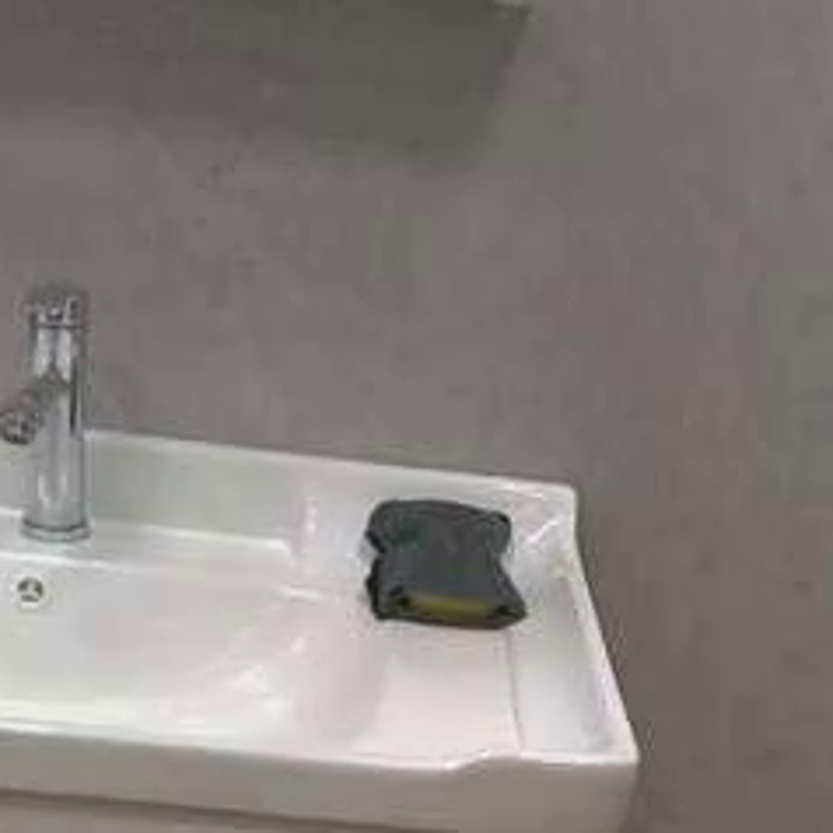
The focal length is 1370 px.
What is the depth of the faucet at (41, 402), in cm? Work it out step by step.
Real size ~ 18.4 cm
Opposite edges: (40, 288), (44, 537)
Apparent size = sqrt((44 - 40)**2 + (537 - 288)**2) = 249 px
Distance = focal length * real size / apparent size = 1370 * 18.4 / 249 = 101.2 cm
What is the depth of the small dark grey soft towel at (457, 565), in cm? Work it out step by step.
Real size ~ 8.7 cm
Opposite edges: (376, 565), (502, 565)
Apparent size = 502 - 376 = 126 px
Distance = focal length * real size / apparent size = 1370 * 8.7 / 126 = 94.6 cm
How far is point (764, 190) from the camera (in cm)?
102.7
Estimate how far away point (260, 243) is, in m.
1.027
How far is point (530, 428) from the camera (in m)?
1.077
